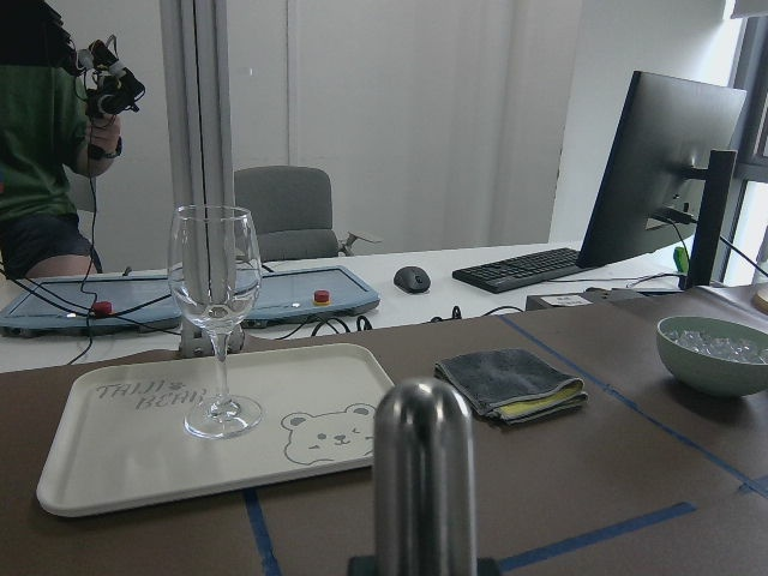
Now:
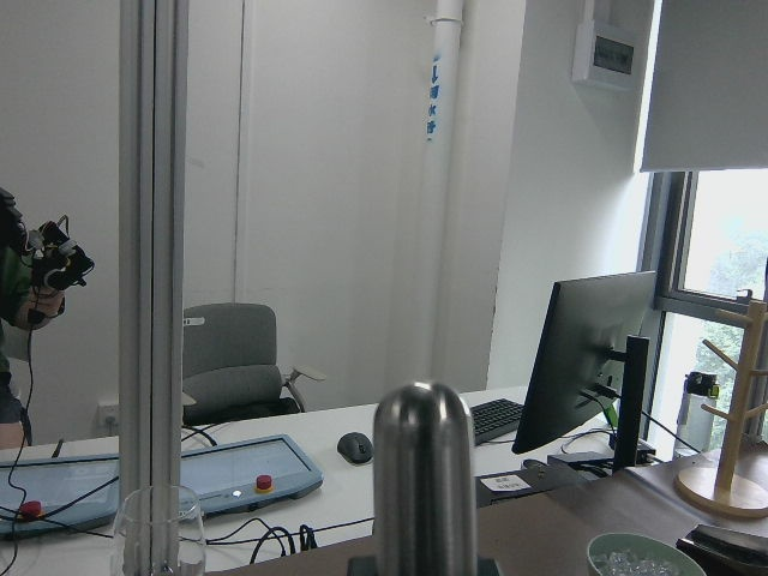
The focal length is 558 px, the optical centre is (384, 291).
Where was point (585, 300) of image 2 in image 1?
[666, 99]
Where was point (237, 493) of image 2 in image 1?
[295, 305]
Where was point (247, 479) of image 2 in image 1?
[306, 296]
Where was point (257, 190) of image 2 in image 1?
[308, 49]
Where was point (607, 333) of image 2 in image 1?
[688, 148]
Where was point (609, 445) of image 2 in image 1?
[677, 286]
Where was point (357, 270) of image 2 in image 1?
[412, 139]
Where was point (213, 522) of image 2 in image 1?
[273, 329]
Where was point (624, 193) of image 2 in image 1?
[711, 43]
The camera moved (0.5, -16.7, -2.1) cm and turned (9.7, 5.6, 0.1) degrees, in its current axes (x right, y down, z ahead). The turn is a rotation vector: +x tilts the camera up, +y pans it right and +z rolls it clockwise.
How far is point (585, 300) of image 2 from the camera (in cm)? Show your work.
In image 1: (666, 99)
Lens distortion: small
Without the rotation = (666, 99) rotated by (-9.7, -5.6, -0.1) degrees = (590, 205)
Disparity in y = 205 - 300 = -95 px
Pixels from centre = 205 - 291 = -86 px
Depth = (focal length * move down - pixels from centre * move ahead) / disparity = (558 * (-16.7) - (-86) * (-2.1)) / (-95) = (-9318.6 - 180.6) / (-95) = -9499.2 / (-95) = 100.0 cm
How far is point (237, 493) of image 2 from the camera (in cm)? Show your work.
In image 1: (295, 305)
Lens distortion: small
Without the rotation = (295, 305) rotated by (-9.7, -5.6, -0.1) degrees = (236, 402)
Disparity in y = 402 - 493 = -91 px
Pixels from centre = 402 - 291 = 111 px
Depth = (focal length * move down - pixels from centre * move ahead) / disparity = (558 * (-16.7) - 111 * (-2.1)) / (-91) = (-9318.6 - (-233.1)) / (-91) = -9085.5 / (-91) = 99.8 cm
